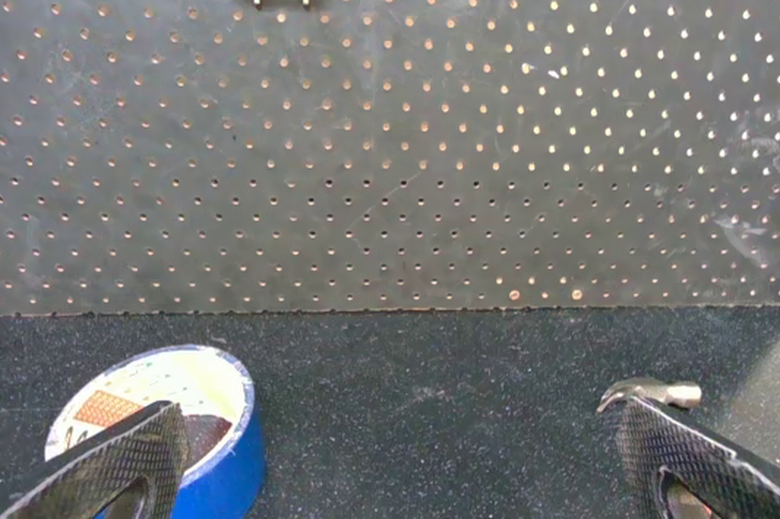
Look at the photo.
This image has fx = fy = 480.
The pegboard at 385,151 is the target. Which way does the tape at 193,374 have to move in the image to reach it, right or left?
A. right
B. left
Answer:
A
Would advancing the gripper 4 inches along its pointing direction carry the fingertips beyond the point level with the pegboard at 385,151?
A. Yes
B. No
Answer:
B
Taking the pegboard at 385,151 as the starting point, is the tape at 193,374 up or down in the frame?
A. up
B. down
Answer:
B
